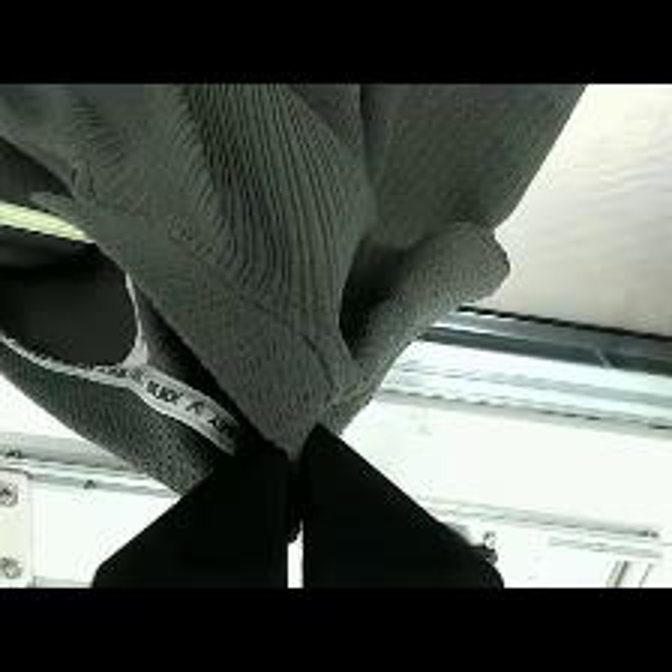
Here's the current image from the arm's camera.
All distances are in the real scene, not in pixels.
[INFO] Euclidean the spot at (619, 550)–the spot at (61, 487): 40.2 cm
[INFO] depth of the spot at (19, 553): 50.2 cm
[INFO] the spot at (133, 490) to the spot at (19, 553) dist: 10.2 cm
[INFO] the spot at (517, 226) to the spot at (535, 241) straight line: 1.5 cm
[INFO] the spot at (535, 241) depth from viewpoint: 40.8 cm
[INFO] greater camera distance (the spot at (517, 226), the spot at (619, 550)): The spot at (619, 550)
